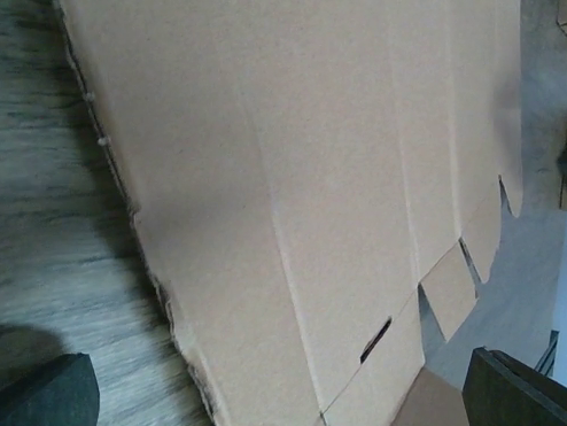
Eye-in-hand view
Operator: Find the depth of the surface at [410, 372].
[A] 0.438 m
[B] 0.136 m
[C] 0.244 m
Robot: [C] 0.244 m
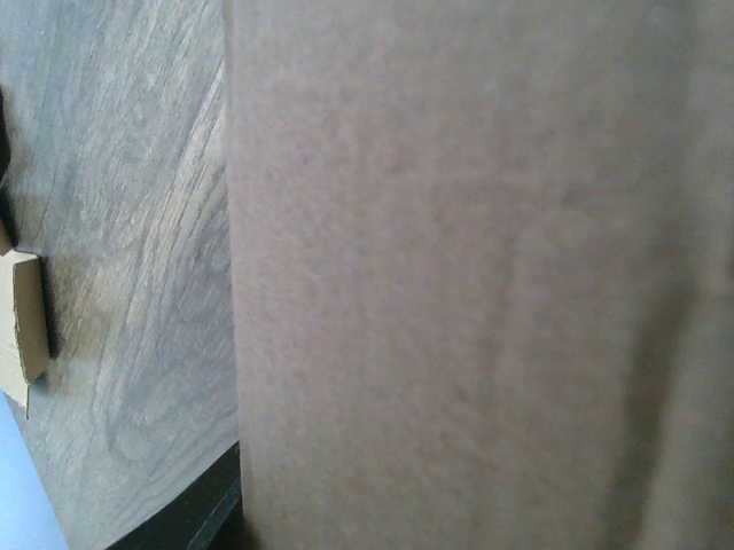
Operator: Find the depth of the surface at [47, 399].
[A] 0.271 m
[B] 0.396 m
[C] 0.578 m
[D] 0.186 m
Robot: [B] 0.396 m
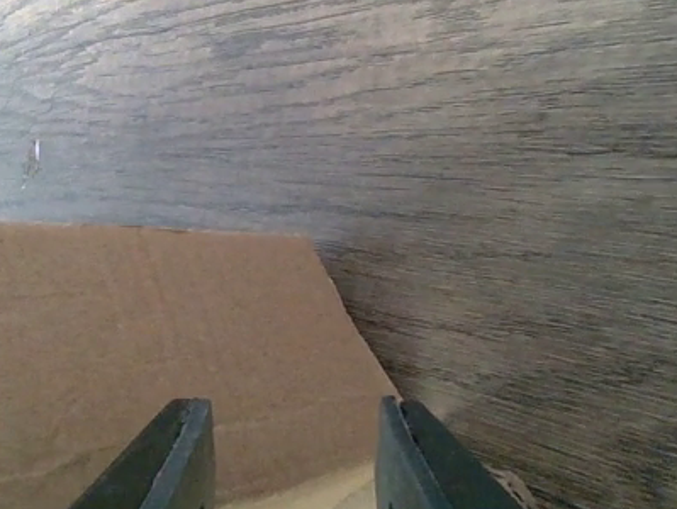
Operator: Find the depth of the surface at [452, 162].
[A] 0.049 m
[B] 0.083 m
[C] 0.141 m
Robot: [C] 0.141 m
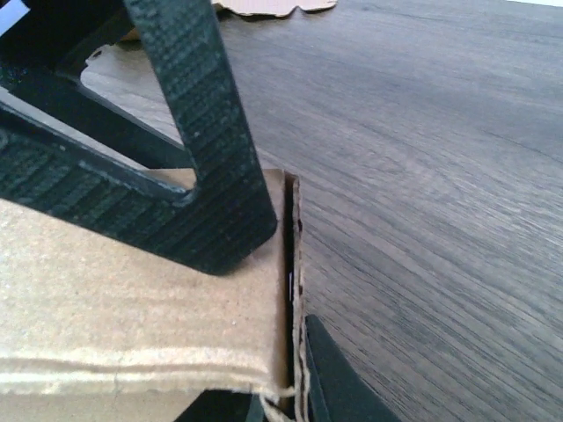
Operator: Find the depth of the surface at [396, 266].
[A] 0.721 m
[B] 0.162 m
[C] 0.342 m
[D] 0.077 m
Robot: [B] 0.162 m
